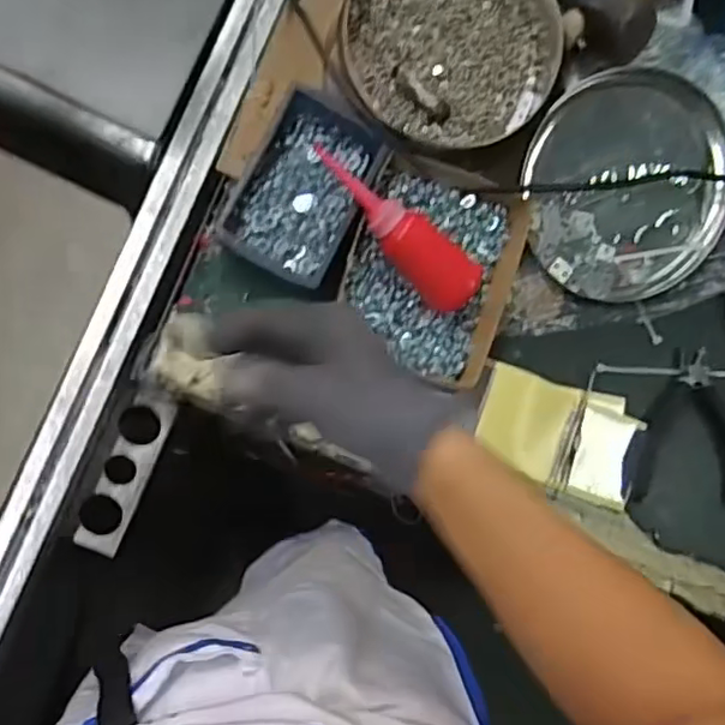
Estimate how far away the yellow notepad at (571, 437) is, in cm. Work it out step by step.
Endpoints: (479, 416), (633, 462)
True size ≈ 15.1 cm
Size in the image = √((633 − 479)² + (462 − 416)²) = 161 px
Focal length ≈ 690 px
Distance from the camera = focal length × true size ÷ size in the image = 690 × 15.1 ÷ 161 = 64.7 cm
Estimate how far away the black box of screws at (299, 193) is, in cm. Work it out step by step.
Endpoints: (344, 113), (260, 271)
True size ≈ 14.8 cm
Size in the image = √((344 − 260)² + (271 − 113)²) = 179 px
Distance from the camera = focal length × true size ÷ size in the image = 690 × 14.8 ÷ 179 = 57.1 cm
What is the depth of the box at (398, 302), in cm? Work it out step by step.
Endpoints: (472, 195), (411, 368)
True size ≈ 15.6 cm
Size in the image = √((472 − 411)² + (368 − 195)²) = 183 px
Distance from the camera = focal length × true size ÷ size in the image = 690 × 15.6 ÷ 183 = 58.8 cm
